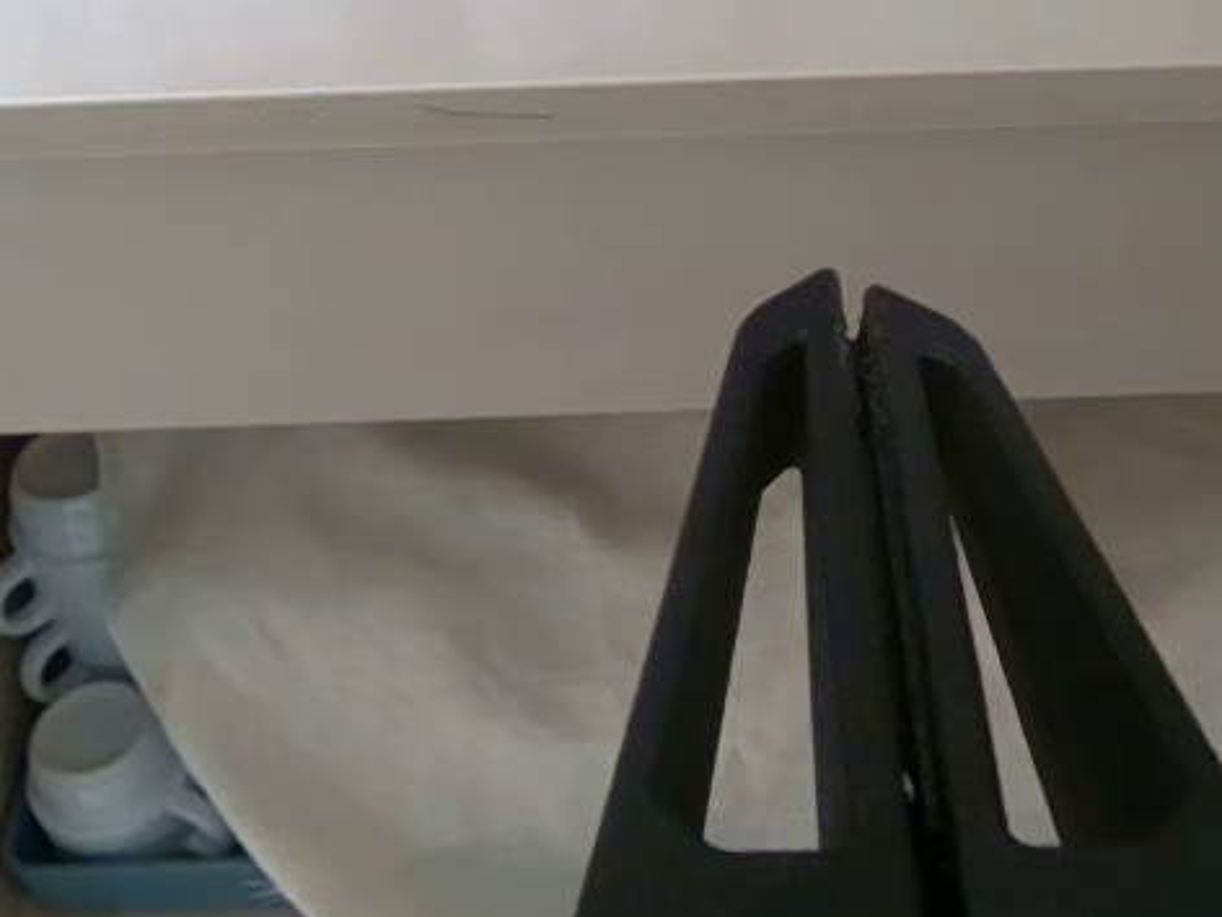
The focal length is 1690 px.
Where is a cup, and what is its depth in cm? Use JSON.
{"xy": [112, 788], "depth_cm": 73.0}
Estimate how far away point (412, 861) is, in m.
0.701
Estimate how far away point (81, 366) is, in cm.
41.5
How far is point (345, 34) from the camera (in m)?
0.376
